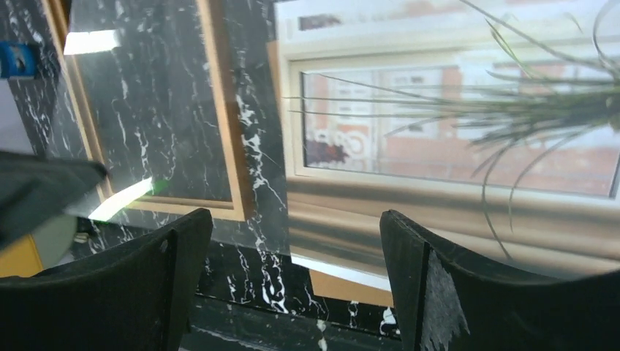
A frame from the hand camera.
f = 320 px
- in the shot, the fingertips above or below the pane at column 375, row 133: below
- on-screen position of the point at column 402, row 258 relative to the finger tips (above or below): below
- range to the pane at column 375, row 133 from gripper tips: 18 cm
